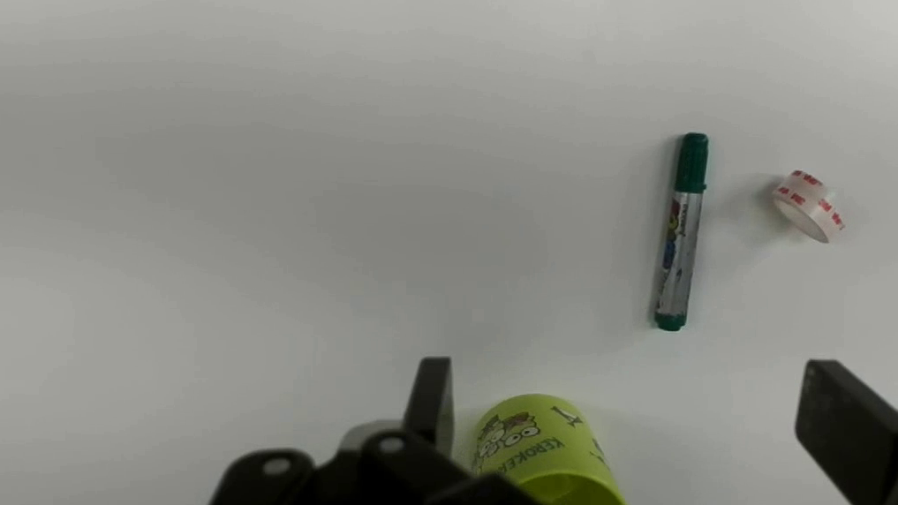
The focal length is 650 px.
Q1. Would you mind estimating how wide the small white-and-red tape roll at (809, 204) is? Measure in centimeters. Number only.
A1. 4.3

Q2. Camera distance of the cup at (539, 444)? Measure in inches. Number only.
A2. 14.2

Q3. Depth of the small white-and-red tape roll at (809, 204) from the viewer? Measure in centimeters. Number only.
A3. 36.3

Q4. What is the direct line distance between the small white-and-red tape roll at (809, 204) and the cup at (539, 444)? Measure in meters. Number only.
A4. 0.202

